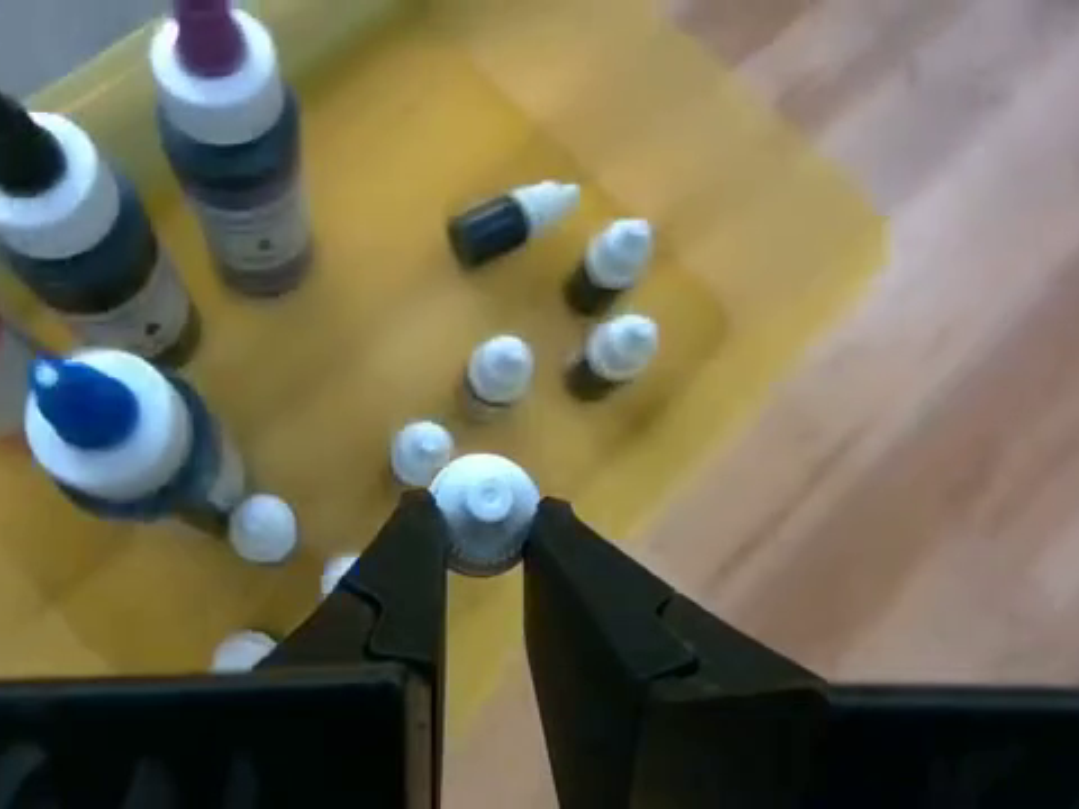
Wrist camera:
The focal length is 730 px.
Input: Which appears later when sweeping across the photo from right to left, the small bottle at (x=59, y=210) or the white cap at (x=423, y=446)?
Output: The small bottle
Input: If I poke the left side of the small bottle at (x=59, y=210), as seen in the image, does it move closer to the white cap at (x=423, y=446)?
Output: Yes
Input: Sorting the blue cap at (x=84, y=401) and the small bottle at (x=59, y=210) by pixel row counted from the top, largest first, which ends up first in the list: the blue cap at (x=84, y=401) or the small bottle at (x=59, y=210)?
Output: The blue cap
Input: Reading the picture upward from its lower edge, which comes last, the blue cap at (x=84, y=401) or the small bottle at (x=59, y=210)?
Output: The small bottle
